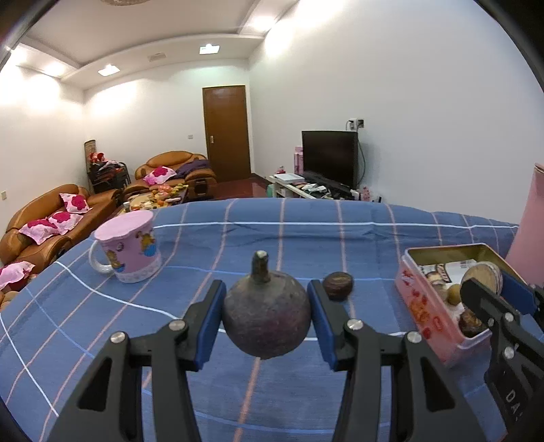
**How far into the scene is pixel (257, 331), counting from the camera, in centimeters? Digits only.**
8.6

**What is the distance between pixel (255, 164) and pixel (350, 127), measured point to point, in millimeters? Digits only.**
3045

